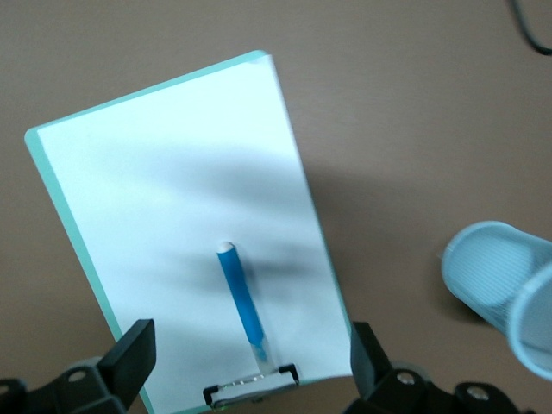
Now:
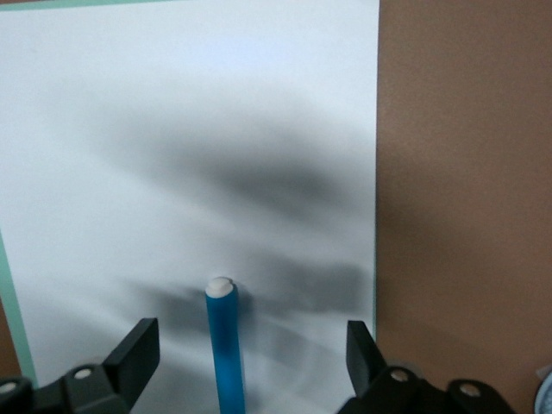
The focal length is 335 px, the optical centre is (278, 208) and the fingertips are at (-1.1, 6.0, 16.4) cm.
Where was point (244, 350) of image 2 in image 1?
[251, 289]
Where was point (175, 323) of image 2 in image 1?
[202, 277]
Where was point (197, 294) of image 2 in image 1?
[212, 255]
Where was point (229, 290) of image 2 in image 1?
[231, 247]
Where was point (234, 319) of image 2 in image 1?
[239, 267]
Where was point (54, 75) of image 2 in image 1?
[102, 145]
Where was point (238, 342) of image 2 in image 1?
[246, 286]
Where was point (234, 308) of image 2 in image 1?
[237, 259]
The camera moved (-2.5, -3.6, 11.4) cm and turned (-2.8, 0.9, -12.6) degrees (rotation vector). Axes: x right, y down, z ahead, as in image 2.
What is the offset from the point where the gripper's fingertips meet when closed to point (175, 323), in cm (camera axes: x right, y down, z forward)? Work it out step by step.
In image 1: (202, 277)
Lens distortion: small
Without the rotation = (202, 277) rotated by (2.8, -0.9, 12.6) degrees = (186, 242)
Shift in y = 242 - 323 = -81 px
Pixels from centre = 242 - 208 = 34 px
Depth = (focal length × move down - pixels from centre × move ahead) / shift = (335 × (-3.6) - 34 × 11.4) / (-81) = (-1206 - 387.6) / (-81) = -1593.6 / (-81) = 19.7 cm
Right of the camera = (x - centre x) × depth / focal length = (175 - 278) × 19.7 / 335 = -6.1 cm
Down from the camera = (y - centre y) × depth / focal length = (323 - 208) × 19.7 / 335 = 6.8 cm
Offset = (right, down, depth) - fingertips = (-6.1, 6.8, 19.7) - (-1.1, 6.0, 16.4) = (-5.0, 0.8, 3.3) cm
Between the fingers? no
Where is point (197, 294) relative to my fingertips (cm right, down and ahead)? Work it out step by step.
In image 1: (212, 255)
Lens distortion: small
Without the rotation = (212, 255) rotated by (2.8, -0.9, 12.6) degrees = (200, 223)
Shift in y = 223 - 294 = -71 px
Pixels from centre = 223 - 208 = 15 px
Depth = (focal length × move down - pixels from centre × move ahead) / shift = (335 × (-3.6) - 15 × 11.4) / (-71) = (-1206 - 171) / (-71) = -1377 / (-71) = 19.4 cm
Right of the camera = (x - centre x) × depth / focal length = (197 - 278) × 19.4 / 335 = -4.7 cm
Down from the camera = (y - centre y) × depth / focal length = (294 - 208) × 19.4 / 335 = 5.0 cm
Offset = (right, down, depth) - fingertips = (-4.7, 5.0, 19.4) - (-1.1, 6.0, 16.4) = (-3.6, -1.0, 3.0) cm
Between the fingers? no
